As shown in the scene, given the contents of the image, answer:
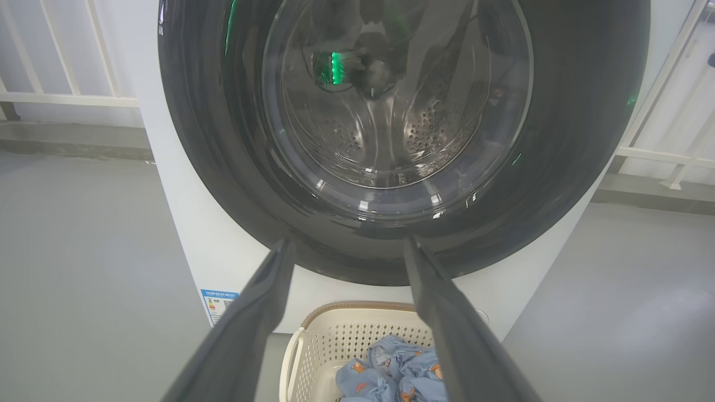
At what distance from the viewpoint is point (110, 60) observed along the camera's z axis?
1.07m

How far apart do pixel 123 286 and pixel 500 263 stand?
808 mm

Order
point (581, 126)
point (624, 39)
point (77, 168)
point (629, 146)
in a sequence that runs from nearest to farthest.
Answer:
point (624, 39) → point (581, 126) → point (77, 168) → point (629, 146)

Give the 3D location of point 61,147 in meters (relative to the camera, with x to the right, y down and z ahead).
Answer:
(-1.348, -0.307, 1.168)

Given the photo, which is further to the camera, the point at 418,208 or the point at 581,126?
the point at 418,208

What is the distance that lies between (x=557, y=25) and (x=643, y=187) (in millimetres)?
1544

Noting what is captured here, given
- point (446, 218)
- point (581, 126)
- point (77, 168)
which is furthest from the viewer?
point (77, 168)

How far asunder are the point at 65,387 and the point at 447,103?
0.76 m

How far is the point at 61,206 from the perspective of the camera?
86.6 cm

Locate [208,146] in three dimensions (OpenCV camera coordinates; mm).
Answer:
(-173, -78, 311)

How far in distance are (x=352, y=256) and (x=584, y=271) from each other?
820mm

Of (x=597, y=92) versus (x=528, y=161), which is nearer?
(x=597, y=92)

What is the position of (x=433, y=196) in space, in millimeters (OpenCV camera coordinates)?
(105, -26, 394)

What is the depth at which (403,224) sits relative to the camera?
0.39 meters

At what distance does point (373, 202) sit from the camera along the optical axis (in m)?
0.41

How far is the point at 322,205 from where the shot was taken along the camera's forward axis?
14.68 inches

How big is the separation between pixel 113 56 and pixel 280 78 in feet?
4.17

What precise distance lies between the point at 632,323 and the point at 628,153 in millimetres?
1055

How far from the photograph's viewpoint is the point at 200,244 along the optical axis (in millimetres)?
419

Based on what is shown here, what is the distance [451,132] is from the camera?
36.6cm

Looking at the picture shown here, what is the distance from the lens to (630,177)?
1368mm

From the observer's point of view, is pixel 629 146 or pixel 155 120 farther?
pixel 629 146

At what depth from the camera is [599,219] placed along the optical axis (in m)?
1.10
